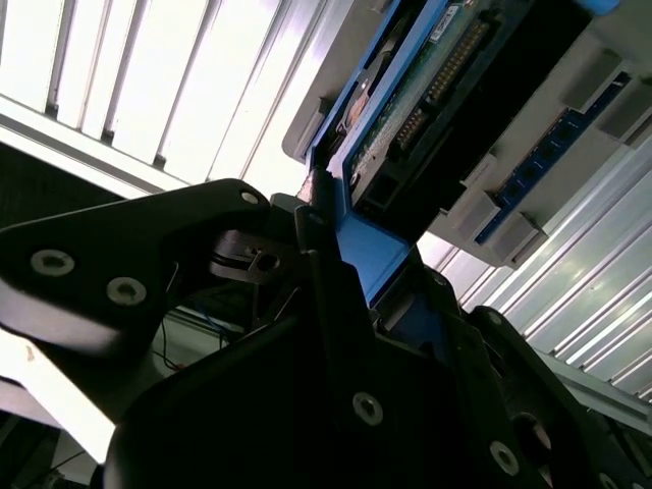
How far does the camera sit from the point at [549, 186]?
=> About 29.3 cm.
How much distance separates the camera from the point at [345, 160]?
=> The depth is 15.7 cm.
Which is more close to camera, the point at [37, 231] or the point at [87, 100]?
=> Pretty sure it's the point at [37, 231].
